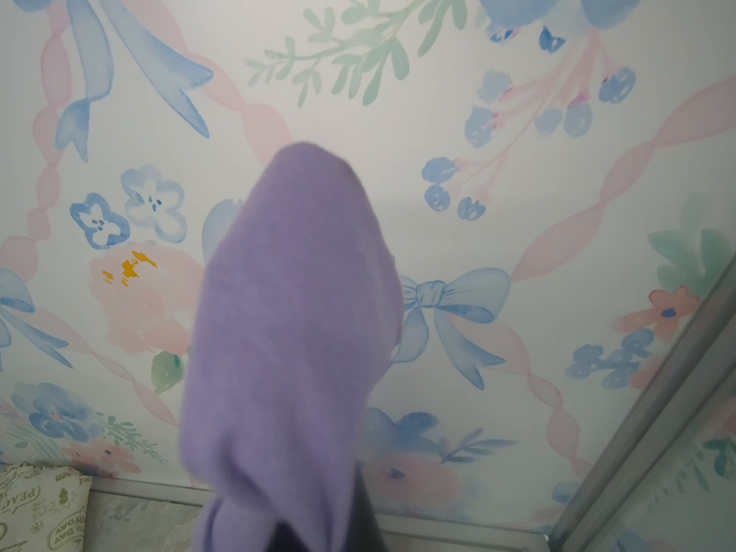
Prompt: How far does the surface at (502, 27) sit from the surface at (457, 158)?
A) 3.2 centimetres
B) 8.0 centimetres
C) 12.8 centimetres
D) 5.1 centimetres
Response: B

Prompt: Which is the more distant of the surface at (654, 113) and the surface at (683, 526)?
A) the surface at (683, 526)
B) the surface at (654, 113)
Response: A

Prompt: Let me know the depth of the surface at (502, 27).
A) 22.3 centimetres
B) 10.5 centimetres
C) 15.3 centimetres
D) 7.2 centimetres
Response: A

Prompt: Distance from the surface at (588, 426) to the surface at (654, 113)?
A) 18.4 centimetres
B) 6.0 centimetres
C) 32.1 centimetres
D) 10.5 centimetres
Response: C

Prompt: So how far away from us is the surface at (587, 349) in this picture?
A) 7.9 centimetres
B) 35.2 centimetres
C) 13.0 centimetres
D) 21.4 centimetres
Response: B

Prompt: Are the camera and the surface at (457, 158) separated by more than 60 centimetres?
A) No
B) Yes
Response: A

